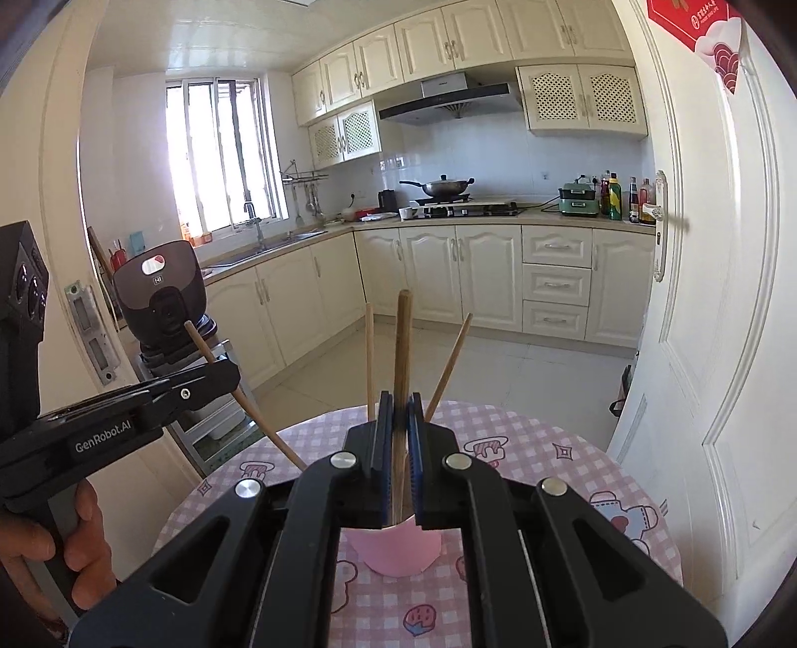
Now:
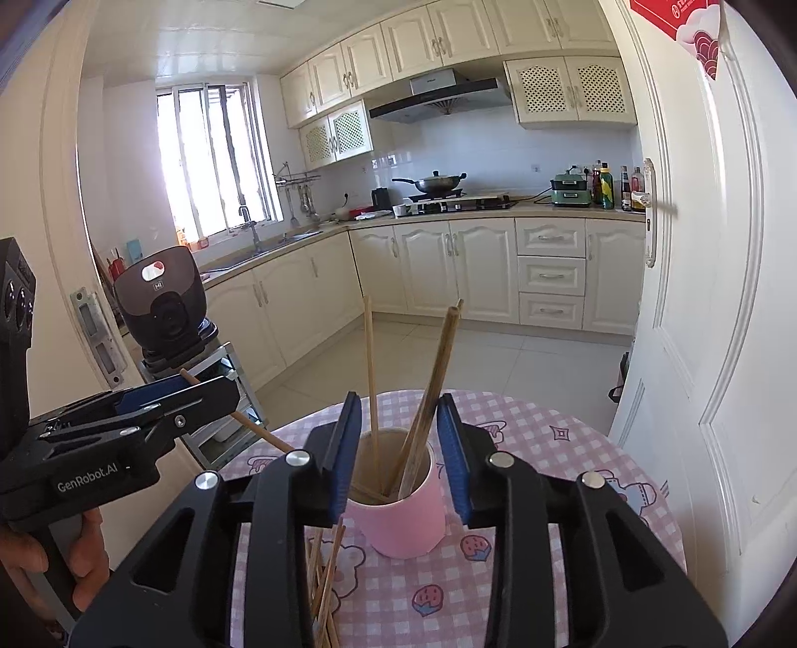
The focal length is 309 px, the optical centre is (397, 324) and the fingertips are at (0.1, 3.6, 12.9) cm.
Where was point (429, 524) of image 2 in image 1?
[425, 544]
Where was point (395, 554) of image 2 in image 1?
[388, 571]
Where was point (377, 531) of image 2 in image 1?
[371, 549]
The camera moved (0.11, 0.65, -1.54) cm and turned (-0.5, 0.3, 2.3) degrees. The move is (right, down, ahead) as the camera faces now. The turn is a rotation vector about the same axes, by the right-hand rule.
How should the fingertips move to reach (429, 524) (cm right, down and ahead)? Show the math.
Match in image 1: (425, 544)
Lens distortion: too large to triangulate
Estimated depth ≈ 20.9 cm
Right of the camera ≈ 2.6 cm
Down from the camera ≈ 16.0 cm
From the fingertips = (right, down, depth) - fingertips = (2.6, 16.0, 20.9) - (0.1, 3.6, 12.9) = (2.5, 12.4, 8.0) cm
If I closed now, would that point be between the fingertips? no
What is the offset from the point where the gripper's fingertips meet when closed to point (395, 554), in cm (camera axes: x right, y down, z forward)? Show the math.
Match in image 1: (388, 571)
Lens distortion: too large to triangulate
Estimated depth ≈ 21.8 cm
Right of the camera ≈ -0.1 cm
Down from the camera ≈ 20.3 cm
From the fingertips = (right, down, depth) - fingertips = (-0.1, 20.3, 21.8) - (0.1, 3.6, 12.9) = (-0.2, 16.7, 8.9) cm
If I closed now, would that point be between the fingertips? no
